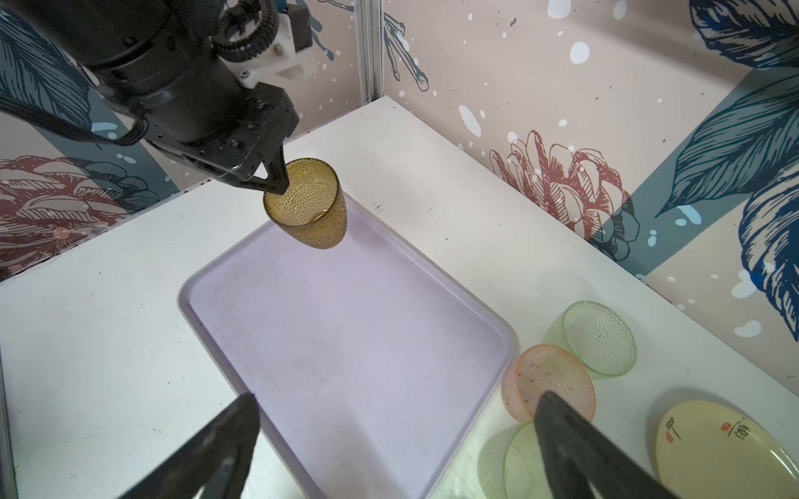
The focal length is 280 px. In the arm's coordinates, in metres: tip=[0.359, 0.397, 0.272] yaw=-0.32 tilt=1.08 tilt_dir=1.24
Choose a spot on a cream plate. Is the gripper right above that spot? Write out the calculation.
Cream plate: at (727, 450)
Spot straight below the gripper: (391, 440)
Gap right in the picture ≈ 0.363 m
Gap up in the picture ≈ -0.012 m
Picture right, in the arm's axes = (cos(yaw), sin(yaw)) = (cos(-0.32), sin(-0.32)) = (0.949, -0.315)
Picture up, in the arm's axes = (-sin(yaw), cos(yaw)) = (0.315, 0.949)
Move = gap right · picture right + gap up · picture up = 0.363 · (0.949, -0.315) + (-0.012) · (0.315, 0.949) = (0.341, -0.126) m
Goal = tip + move = (0.359, 0.397) + (0.341, -0.126) = (0.700, 0.271) m
Distance to move = √(0.341² + (-0.126)²) = 0.364 m
Lined up (within 0.02 m)? 0.364 ≥ 0.02, so no
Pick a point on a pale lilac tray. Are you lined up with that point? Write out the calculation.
Pale lilac tray: at (346, 346)
Spot straight below the gripper: (391, 440)
Gap right in the picture ≈ -0.057 m
Gap up in the picture ≈ 0.093 m
Picture right, in the arm's axes = (cos(yaw), sin(yaw)) = (cos(-0.32), sin(-0.32)) = (0.949, -0.315)
Picture up, in the arm's axes = (-sin(yaw), cos(yaw)) = (0.315, 0.949)
Move = gap right · picture right + gap up · picture up = -0.057 · (0.949, -0.315) + 0.093 · (0.315, 0.949) = (-0.025, 0.106) m
Goal = tip + move = (0.359, 0.397) + (-0.025, 0.106) = (0.334, 0.503) m
Distance to move = √((-0.025)² + 0.106²) = 0.109 m
Lined up (within 0.02 m)? 0.109 ≥ 0.02, so no
